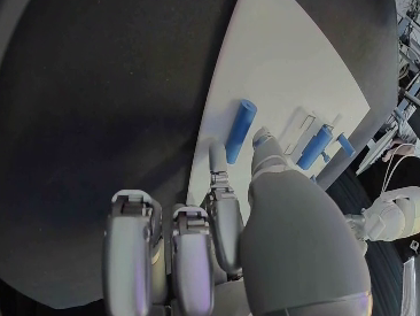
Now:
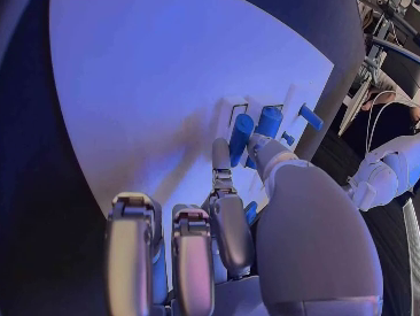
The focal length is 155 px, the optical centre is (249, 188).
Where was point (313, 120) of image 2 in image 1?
[347, 146]
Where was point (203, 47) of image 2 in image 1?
[305, 67]
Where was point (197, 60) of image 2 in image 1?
[299, 73]
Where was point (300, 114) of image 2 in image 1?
[337, 139]
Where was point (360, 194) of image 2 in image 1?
[371, 225]
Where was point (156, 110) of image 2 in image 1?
[267, 93]
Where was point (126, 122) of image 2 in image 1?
[249, 89]
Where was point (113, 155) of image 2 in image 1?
[230, 107]
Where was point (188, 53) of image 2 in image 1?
[297, 67]
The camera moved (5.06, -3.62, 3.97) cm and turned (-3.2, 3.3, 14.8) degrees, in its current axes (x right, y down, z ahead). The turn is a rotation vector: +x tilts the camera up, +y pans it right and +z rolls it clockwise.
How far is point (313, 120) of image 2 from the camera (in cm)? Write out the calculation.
Same point in image 1: (347, 146)
Lens distortion: too large to triangulate
Estimated depth ≈ 23.2 cm
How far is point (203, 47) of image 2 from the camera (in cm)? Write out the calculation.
Same point in image 1: (305, 67)
Lens distortion: too large to triangulate
Estimated depth ≈ 8.4 cm
